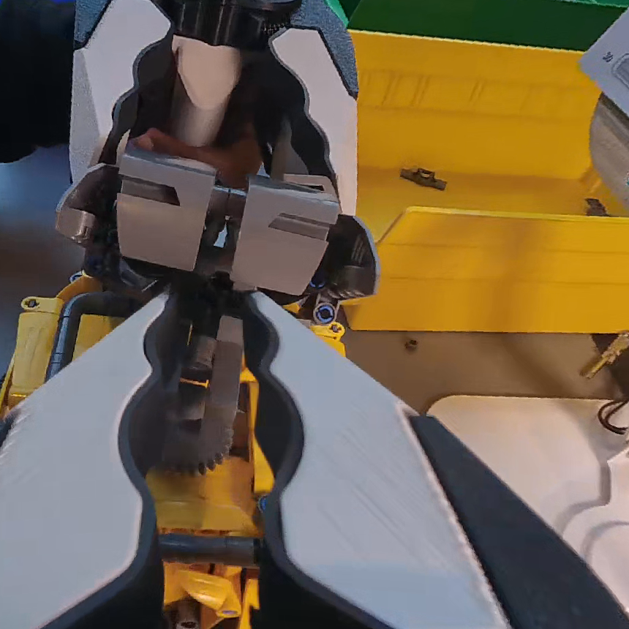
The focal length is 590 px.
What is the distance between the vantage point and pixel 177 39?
0.825ft

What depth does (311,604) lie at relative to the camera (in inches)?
2.65

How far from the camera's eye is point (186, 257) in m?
0.149

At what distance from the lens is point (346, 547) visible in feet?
0.240

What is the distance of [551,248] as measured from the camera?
13.72 inches

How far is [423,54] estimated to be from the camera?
18.59 inches
